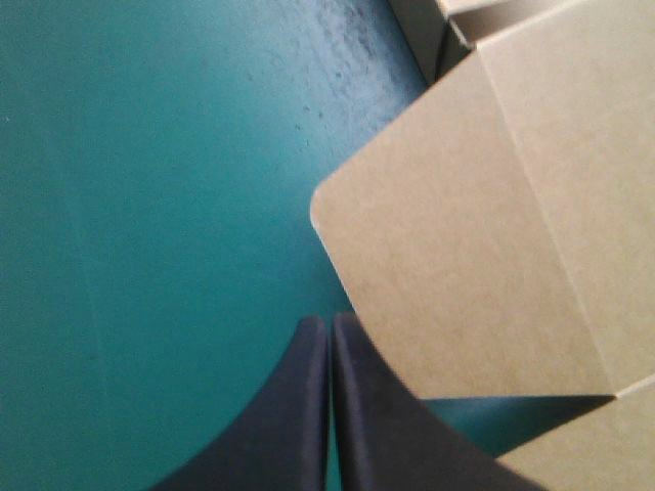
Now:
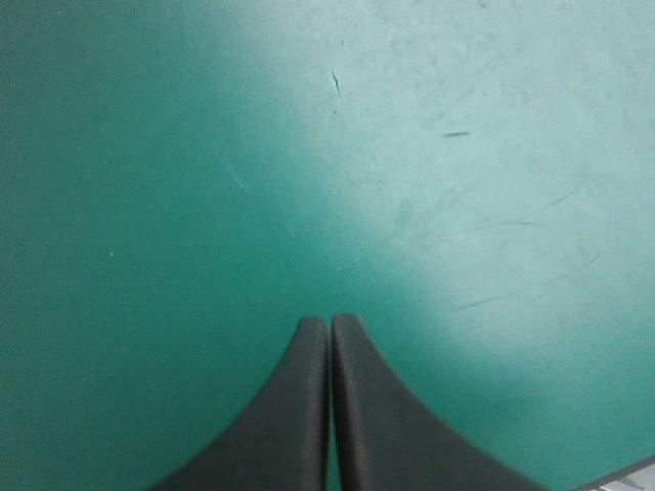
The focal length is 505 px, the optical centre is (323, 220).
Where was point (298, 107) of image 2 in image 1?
hidden
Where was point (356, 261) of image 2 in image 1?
hidden
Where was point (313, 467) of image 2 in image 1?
on the gripper
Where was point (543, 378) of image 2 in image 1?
out of view
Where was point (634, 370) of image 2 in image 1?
out of view
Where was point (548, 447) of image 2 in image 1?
out of view
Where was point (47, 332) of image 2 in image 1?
out of view
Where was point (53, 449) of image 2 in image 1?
out of view
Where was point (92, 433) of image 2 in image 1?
out of view
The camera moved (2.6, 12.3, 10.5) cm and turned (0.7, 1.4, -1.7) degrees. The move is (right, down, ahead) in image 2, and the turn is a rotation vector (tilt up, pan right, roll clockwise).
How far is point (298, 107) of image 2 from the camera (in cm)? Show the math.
In image 1: hidden, so can't triangulate
Depth by eye ≈ 18.7 cm
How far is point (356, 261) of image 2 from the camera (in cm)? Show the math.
In image 1: hidden, so can't triangulate
Depth by eye ≈ 17.8 cm
